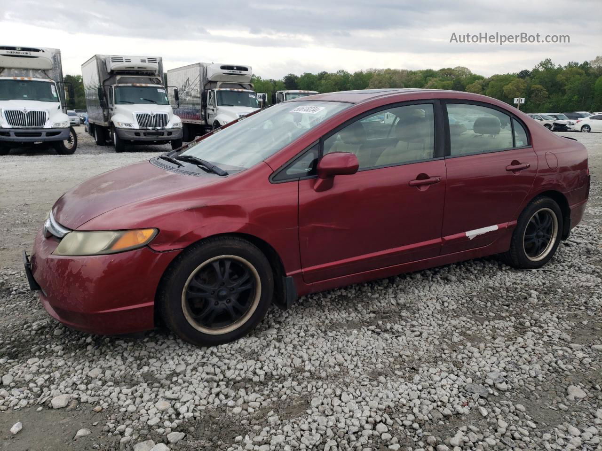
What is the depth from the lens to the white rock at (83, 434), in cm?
233.6
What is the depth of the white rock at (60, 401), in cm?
256.2
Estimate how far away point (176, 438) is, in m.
2.326
